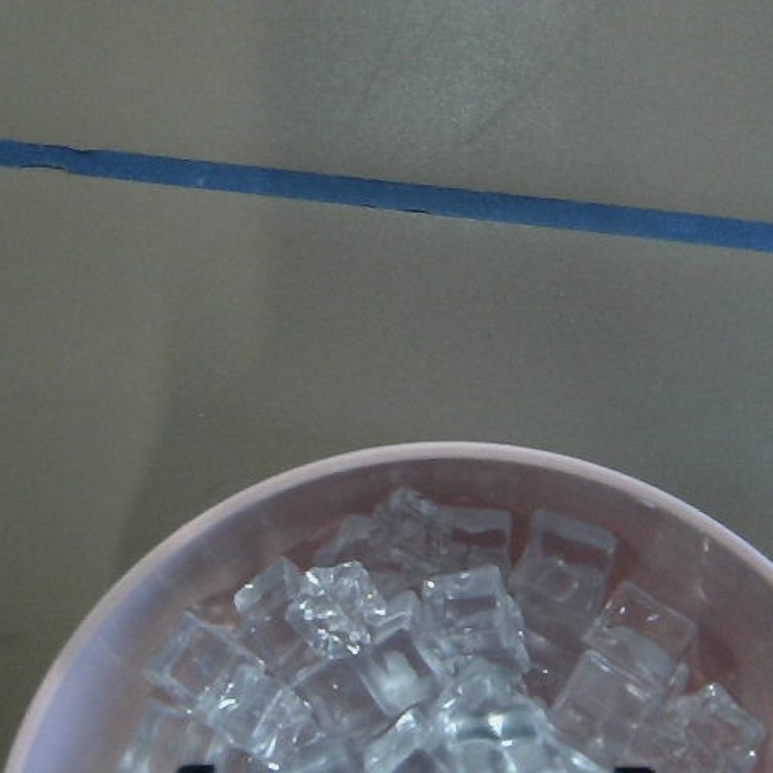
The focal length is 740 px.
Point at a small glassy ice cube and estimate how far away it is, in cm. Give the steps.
Location: (641, 635)
Edges: (604, 610), (679, 658)
Size in pixels = √((679 - 604)² + (658 - 610)²) = 89 px
Actual size ≈ 2.3 cm
Distance from the camera = focal length · actual size / size in pixels = 740 · 2.3 / 89 = 19.1 cm
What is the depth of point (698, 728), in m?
0.20
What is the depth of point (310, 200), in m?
0.27
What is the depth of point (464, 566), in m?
0.21
